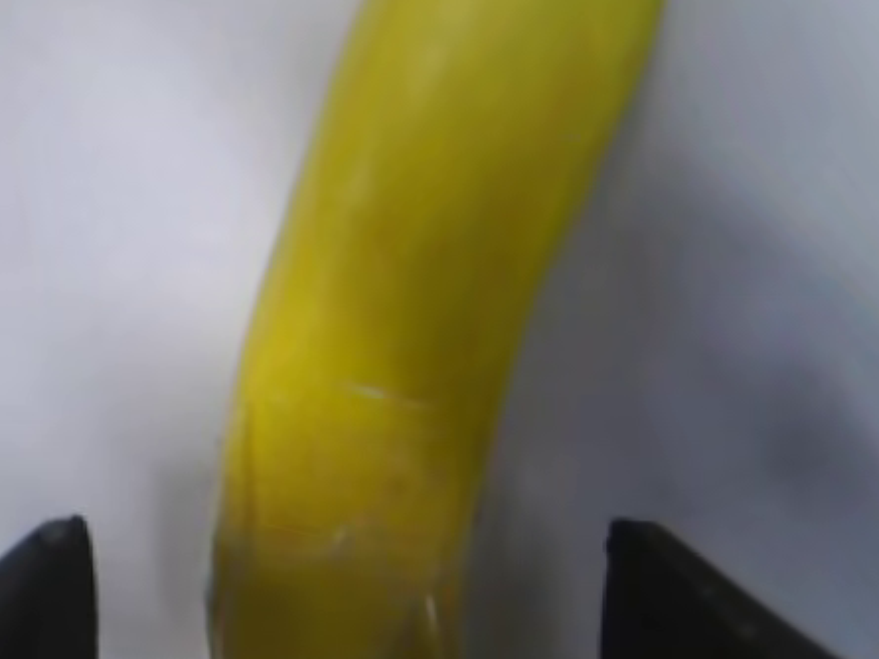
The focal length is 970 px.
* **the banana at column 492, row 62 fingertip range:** 6.6 centimeters
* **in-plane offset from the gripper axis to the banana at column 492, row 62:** right by 1.6 centimeters, then up by 6.3 centimeters
